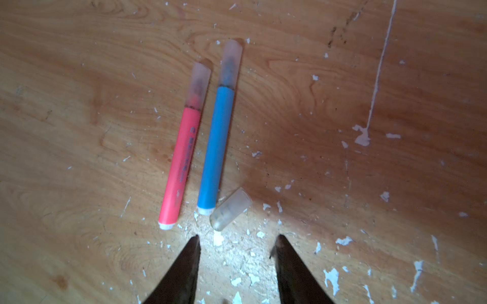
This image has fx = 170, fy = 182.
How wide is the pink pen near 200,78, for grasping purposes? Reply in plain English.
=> Edge to edge, the pink pen near 200,78 spans 0.6 inches.
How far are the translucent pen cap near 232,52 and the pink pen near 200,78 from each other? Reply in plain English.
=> The distance separating the translucent pen cap near 232,52 and the pink pen near 200,78 is roughly 1.3 inches.
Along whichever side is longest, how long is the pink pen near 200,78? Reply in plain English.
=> The object referred to as the pink pen near 200,78 is roughly 5.3 inches long.
